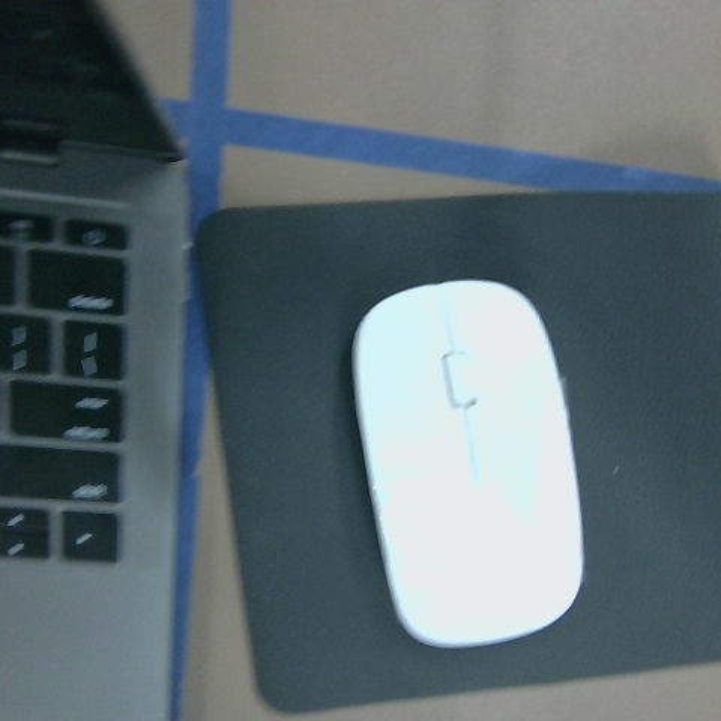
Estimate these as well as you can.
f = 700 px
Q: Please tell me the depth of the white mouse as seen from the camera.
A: Around 19.8 centimeters.
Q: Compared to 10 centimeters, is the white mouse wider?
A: No.
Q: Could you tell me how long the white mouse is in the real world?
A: Around 11.0 centimeters.
